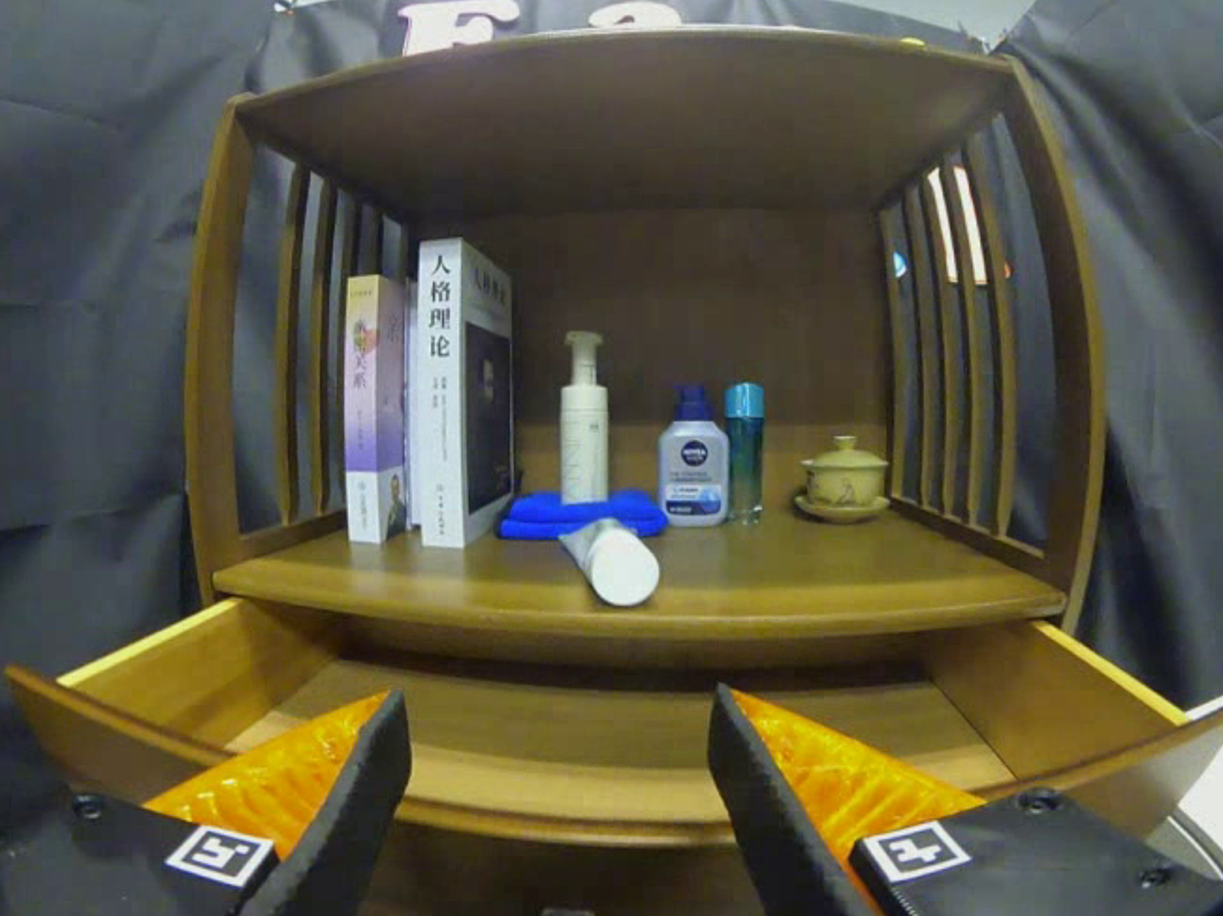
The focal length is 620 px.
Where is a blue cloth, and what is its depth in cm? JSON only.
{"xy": [540, 516], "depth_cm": 49.1}
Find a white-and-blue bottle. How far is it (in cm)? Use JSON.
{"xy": [691, 469], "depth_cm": 52.3}
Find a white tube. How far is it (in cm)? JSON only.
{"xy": [606, 550], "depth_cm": 32.6}
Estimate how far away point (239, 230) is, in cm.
36.4
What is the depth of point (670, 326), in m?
0.635
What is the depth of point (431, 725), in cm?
36.9
